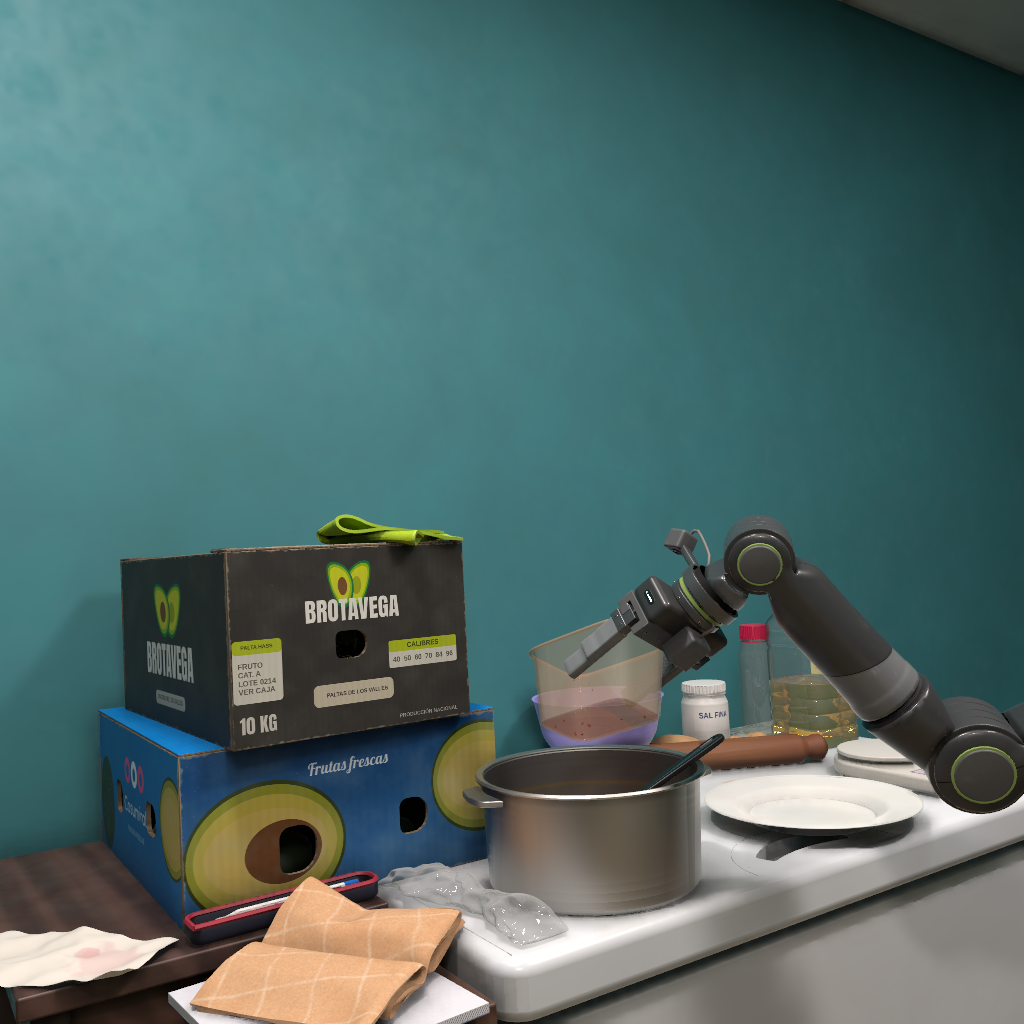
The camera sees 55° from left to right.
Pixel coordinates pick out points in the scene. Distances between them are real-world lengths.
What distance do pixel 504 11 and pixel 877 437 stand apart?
50.02 inches

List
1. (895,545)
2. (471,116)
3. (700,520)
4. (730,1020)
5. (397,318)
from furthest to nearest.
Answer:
(895,545)
(700,520)
(471,116)
(397,318)
(730,1020)

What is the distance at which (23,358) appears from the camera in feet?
4.35

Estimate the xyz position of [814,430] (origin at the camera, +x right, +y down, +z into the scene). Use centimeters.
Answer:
(68.3, -18.4, 220.4)

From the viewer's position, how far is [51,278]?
135.3cm

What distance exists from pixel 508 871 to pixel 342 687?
0.26 meters

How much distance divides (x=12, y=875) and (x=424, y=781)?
1.736 ft

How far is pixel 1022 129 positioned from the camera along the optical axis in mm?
2772

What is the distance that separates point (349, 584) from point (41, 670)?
54.0 centimetres

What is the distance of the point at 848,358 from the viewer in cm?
228.5

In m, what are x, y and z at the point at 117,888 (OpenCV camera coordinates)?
(-0.453, 0.432, 1.119)

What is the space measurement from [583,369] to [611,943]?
1.16 meters

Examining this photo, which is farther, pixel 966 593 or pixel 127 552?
pixel 966 593

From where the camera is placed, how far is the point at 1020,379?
105.65 inches

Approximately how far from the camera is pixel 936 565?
95.32 inches

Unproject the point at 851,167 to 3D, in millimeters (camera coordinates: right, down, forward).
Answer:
(813, -825, 2337)

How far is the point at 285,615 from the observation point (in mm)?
1016

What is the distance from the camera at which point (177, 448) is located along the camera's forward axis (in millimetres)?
1431

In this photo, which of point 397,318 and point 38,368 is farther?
point 397,318

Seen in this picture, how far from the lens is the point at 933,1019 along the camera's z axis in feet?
3.95

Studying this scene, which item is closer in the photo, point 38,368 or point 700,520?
point 38,368

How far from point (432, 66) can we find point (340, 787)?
4.140 ft

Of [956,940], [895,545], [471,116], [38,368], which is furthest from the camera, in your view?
[895,545]
